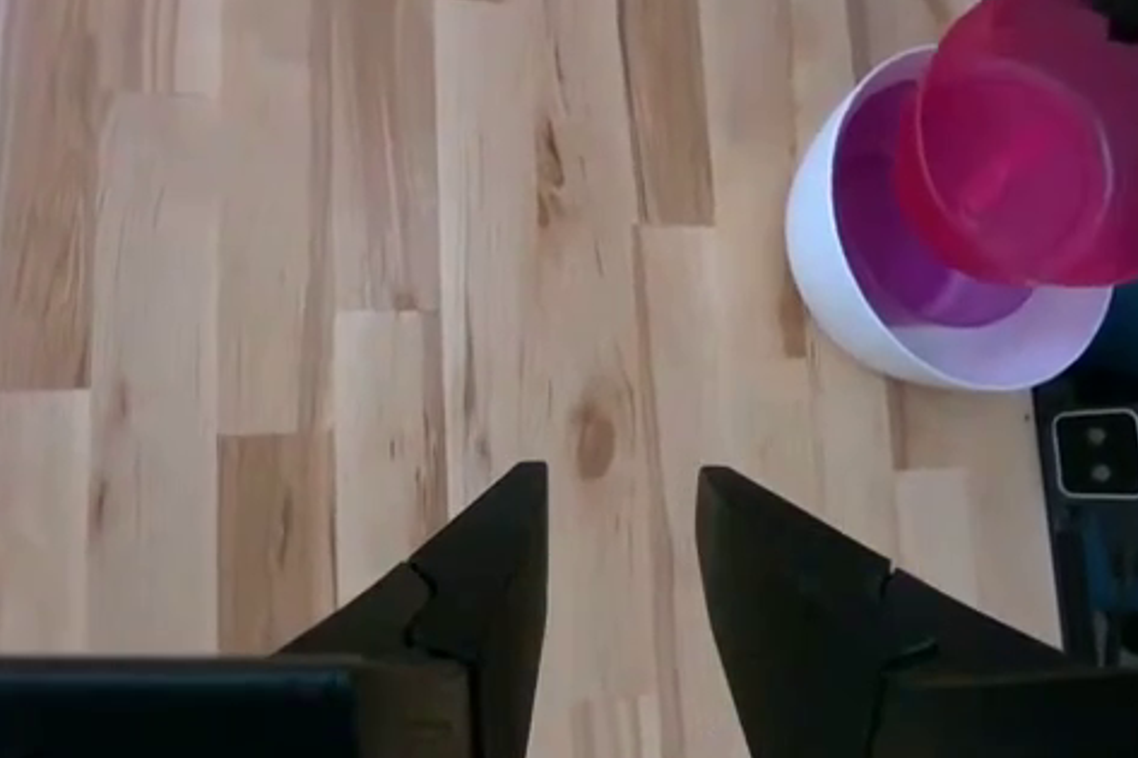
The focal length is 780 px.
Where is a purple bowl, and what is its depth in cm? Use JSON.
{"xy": [879, 215], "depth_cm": 38.7}
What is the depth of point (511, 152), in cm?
35.1
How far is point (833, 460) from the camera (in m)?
0.376
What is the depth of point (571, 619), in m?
0.330
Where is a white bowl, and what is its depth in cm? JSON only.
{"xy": [836, 275], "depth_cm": 33.1}
